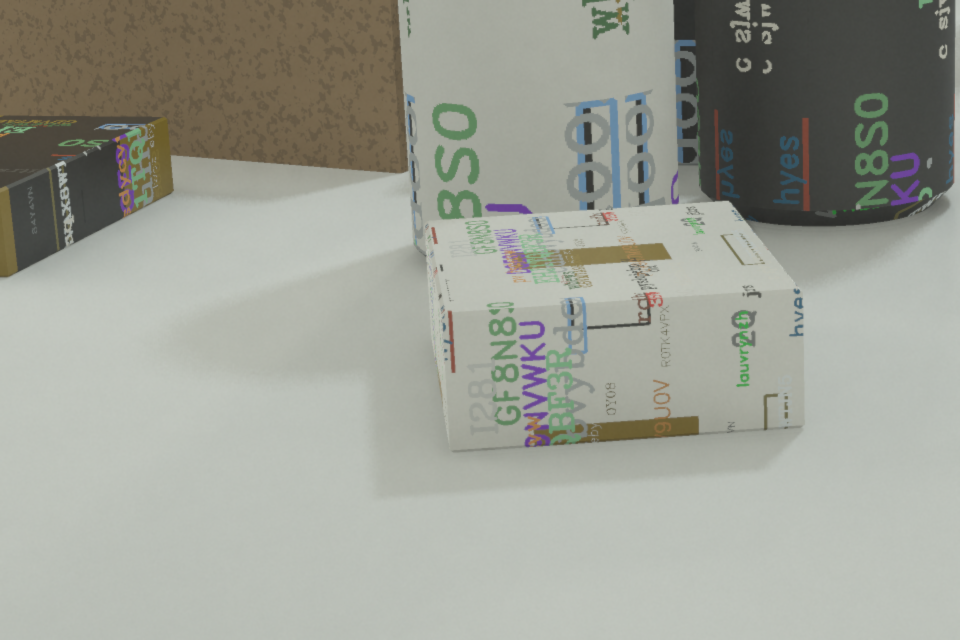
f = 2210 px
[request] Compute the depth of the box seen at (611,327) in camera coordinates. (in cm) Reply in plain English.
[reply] The box seen at (611,327) sits 45.0cm from the camera.
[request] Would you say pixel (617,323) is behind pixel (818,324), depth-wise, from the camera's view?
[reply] no
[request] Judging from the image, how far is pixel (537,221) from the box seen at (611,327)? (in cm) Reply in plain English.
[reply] The actual distance between pixel (537,221) and the box seen at (611,327) is close to 7.5cm.
